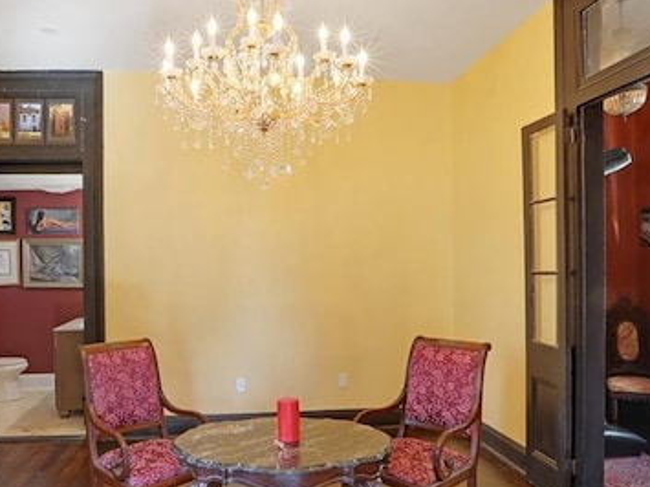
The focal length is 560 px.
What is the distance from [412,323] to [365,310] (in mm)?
452

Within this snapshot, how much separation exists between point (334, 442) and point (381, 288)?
2.66 meters

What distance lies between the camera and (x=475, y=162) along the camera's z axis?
15.8ft

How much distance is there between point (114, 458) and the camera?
273 cm

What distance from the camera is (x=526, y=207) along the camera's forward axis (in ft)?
13.0

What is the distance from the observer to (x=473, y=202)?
15.9 feet

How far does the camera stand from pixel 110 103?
15.1 feet

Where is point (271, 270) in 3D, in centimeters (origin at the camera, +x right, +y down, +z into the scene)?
(-48, 24, 480)

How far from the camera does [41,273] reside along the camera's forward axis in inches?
254

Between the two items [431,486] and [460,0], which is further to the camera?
[460,0]

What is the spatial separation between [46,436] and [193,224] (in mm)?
2177

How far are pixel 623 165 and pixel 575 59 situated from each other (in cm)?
172

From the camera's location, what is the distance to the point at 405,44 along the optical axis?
4339 mm

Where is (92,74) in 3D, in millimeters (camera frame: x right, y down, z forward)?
(-1970, -1426, 4556)

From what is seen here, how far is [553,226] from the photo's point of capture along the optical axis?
3713 mm

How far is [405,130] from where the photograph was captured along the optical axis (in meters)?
5.18

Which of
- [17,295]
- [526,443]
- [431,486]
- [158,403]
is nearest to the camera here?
[431,486]

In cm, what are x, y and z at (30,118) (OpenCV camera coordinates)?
(-250, -106, 448)

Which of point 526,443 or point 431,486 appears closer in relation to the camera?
point 431,486

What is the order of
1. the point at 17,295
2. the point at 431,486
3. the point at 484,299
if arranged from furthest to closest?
the point at 17,295 → the point at 484,299 → the point at 431,486

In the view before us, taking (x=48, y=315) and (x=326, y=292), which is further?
(x=48, y=315)

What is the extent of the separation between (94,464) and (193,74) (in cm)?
204

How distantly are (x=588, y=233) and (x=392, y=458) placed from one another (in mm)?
1763
